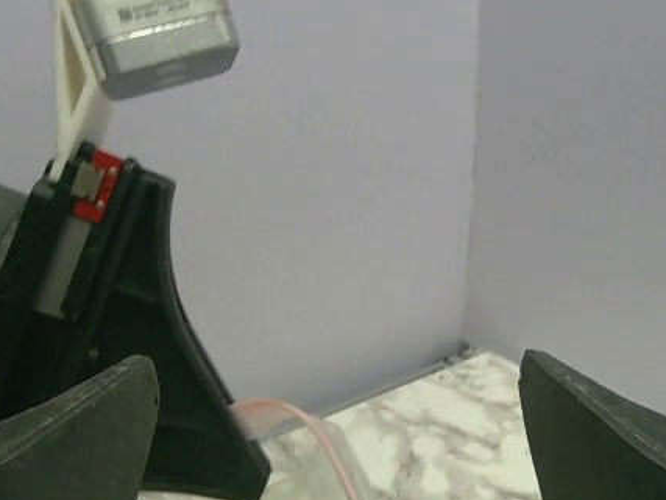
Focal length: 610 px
Q1. the depth at the spot at pixel (345, 468) in centimeters? Format: JSON
A1. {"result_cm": 63.5}

Q2. What's the range from the camera to the spot at pixel (373, 446) in centimeters? Format: JSON
A2. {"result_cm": 67.4}

Q3. What's the distance to the spot at pixel (488, 170) from the camera position in centimeters? Format: JSON
A3. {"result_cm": 82.4}

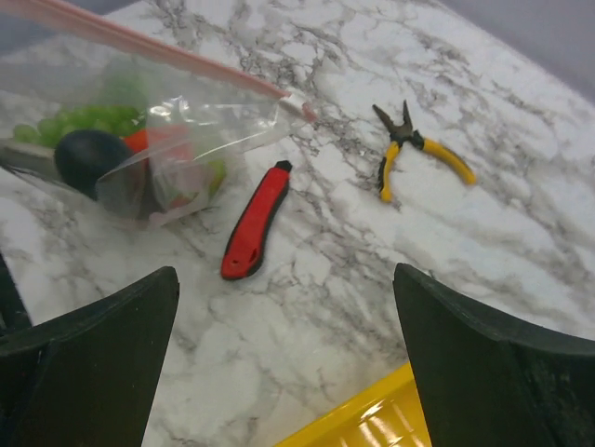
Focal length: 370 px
Q4. the depth at the spot at pixel (298, 142) in centimeters? Format: JSON
A4. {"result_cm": 45.7}

Q5. What's the range from the camera to the spot at pixel (526, 310) in centimeters? Format: JSON
A5. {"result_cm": 36.0}

Q6. What's the distance to the spot at pixel (180, 375) from the camera position in centimeters? Format: JSON
A6. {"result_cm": 33.3}

